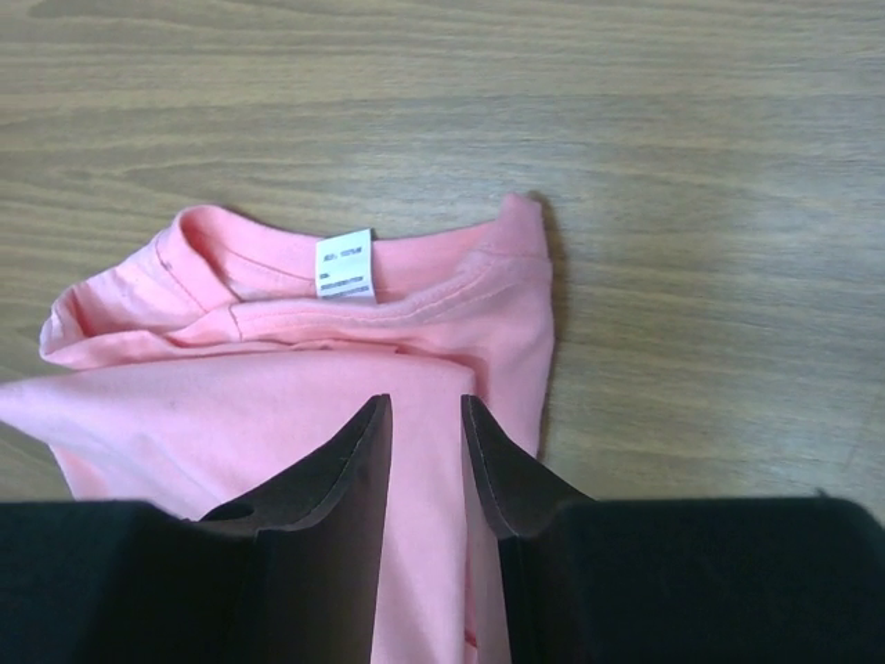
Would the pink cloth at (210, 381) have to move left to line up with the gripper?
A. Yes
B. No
B

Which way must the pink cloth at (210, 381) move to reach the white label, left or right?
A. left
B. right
B

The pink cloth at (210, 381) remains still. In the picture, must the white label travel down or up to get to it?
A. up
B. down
B

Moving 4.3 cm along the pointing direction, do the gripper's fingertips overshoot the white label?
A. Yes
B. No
B

